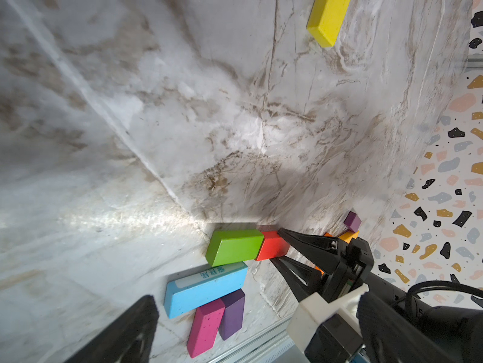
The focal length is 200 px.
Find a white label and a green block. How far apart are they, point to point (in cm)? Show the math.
White label: pixel (217, 271), depth ~ 21.2 cm
Green block: pixel (234, 246), depth ~ 20.2 cm
Offset across the image ~ 3.3 cm
Depth offset = 21.2 - 20.2 = 1.0 cm
Straight-line distance = sqrt(offset across the image**2 + depth offset**2) = sqrt(3.3**2 + 1.0**2) = 3.4 cm
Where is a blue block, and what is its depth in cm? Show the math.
Pixel: (191, 291)
Edge pixels: (164, 303), (247, 267)
Size in pixels = sqrt((247 - 164)**2 + (303 - 267)**2) = 90 px
Real size ~ 8.6 cm
Depth = focal length * real size / size in pixels = 200 * 8.6 / 90 = 19.1 cm
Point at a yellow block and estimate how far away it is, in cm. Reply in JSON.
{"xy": [320, 28], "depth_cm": 17.1}
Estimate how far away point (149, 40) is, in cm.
11.2
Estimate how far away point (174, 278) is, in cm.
18.7
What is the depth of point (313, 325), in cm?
14.7
